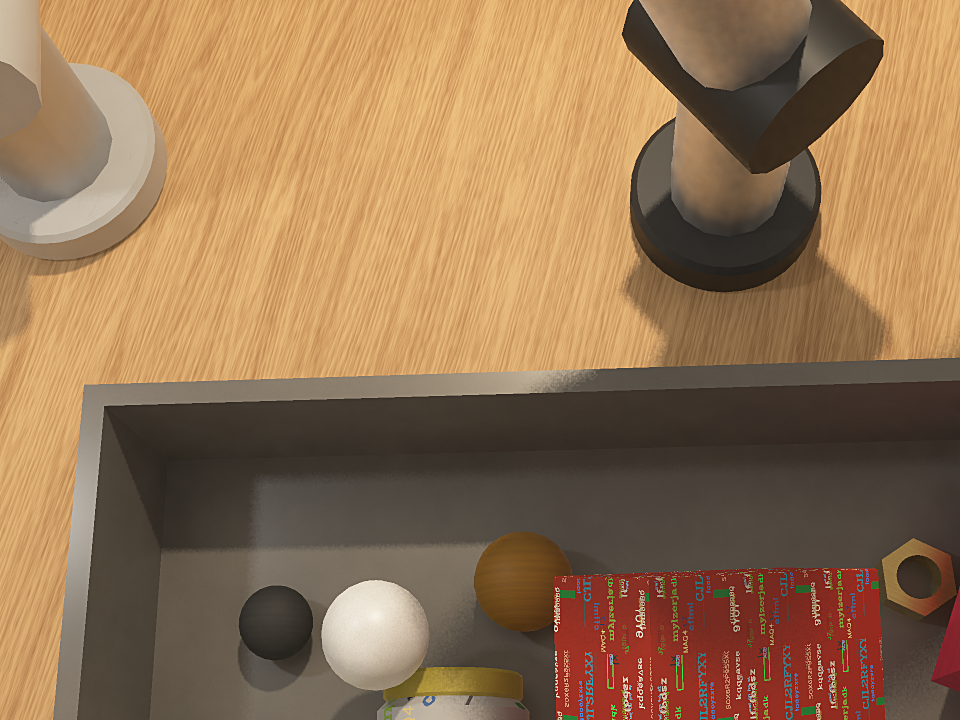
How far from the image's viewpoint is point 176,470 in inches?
34.36

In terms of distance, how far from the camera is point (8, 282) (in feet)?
3.046

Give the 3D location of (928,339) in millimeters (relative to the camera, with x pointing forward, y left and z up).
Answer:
(861, -275, 13)

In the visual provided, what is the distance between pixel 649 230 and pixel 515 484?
177mm

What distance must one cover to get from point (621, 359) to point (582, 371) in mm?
131

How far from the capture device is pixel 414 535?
33.32 inches

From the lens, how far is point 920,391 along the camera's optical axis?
29.36 inches

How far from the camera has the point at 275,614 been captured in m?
0.795

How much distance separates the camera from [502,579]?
0.778 metres

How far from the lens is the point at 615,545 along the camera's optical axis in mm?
834

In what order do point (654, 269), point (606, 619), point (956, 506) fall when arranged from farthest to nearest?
point (654, 269)
point (956, 506)
point (606, 619)

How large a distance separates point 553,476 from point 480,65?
0.292m

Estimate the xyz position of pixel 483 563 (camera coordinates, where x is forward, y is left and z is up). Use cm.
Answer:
(79.2, -0.2, -11.5)

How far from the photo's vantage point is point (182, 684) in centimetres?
83.0

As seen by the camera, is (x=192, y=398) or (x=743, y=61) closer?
(x=743, y=61)

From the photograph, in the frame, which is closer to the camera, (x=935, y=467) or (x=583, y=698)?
(x=583, y=698)

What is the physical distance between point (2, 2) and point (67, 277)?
9.22 inches
